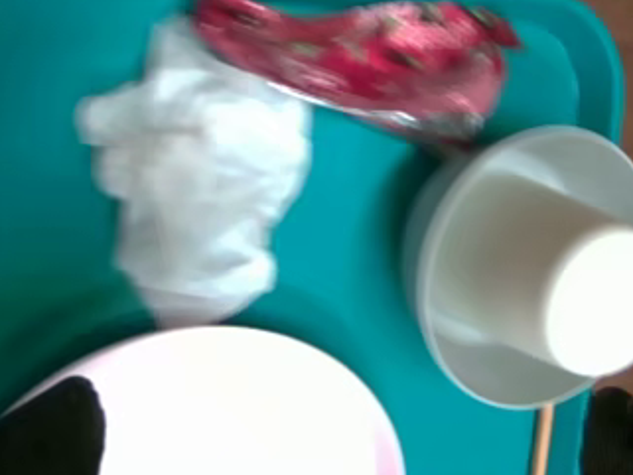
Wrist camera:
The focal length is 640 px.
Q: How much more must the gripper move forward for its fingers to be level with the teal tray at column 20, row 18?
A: Only counting the approach direction, the teal tray at column 20, row 18 is forward of the fingertip plane by 16.1 centimetres.
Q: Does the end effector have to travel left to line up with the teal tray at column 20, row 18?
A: yes
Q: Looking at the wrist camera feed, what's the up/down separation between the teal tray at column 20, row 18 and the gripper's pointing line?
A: On the wrist cam picture, the teal tray at column 20, row 18 is away from where the fingers aim, vertically, by 2.5 centimetres up.
